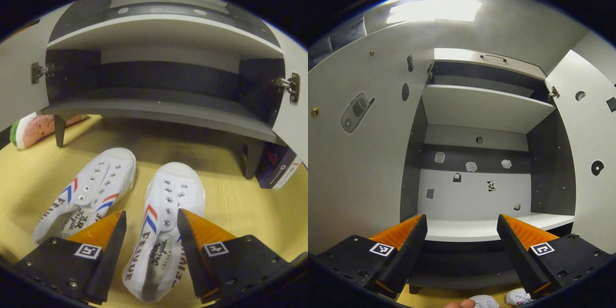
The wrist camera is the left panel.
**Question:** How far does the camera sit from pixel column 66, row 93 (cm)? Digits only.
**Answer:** 28.9

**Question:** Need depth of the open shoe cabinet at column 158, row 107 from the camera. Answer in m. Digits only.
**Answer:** 0.198

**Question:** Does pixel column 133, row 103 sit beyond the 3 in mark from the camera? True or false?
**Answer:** true

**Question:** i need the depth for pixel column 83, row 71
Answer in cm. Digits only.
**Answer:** 32.6

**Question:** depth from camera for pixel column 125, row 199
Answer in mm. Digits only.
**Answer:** 211

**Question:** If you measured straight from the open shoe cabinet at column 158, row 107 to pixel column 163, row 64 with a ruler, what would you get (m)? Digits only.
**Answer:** 0.315

